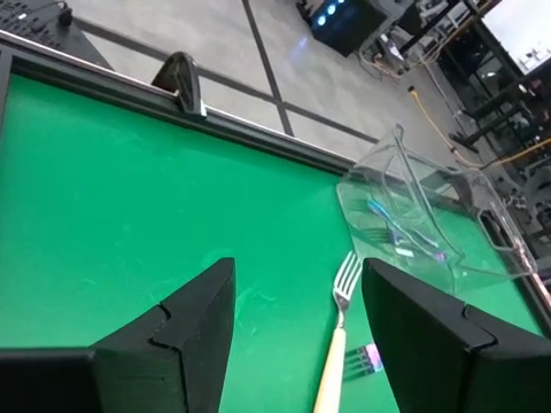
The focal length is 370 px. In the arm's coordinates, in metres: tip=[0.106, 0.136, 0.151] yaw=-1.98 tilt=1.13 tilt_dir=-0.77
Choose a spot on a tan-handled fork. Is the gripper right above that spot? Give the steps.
Tan-handled fork: at (349, 271)
Going straight down, the gripper lands at: (114, 382)
Offset right in the picture ~ 0.219 m
Offset up in the picture ~ 0.142 m
Picture right, in the arm's axes = (cos(yaw), sin(yaw)) = (cos(-1.98), sin(-1.98)) = (-0.398, -0.917)
Picture up, in the arm's axes = (-sin(yaw), cos(yaw)) = (0.917, -0.398)
Move = offset right * picture right + offset up * picture up = 0.219 * (-0.398, -0.917) + 0.142 * (0.917, -0.398) = (0.043, -0.257) m
New position = tip + move = (0.106, 0.136) + (0.043, -0.257) = (0.149, -0.121) m
Distance to move = sqrt(0.043**2 + (-0.257)**2) = 0.261 m
Lined up (within 0.02 m)? 0.261 >= 0.02, so no
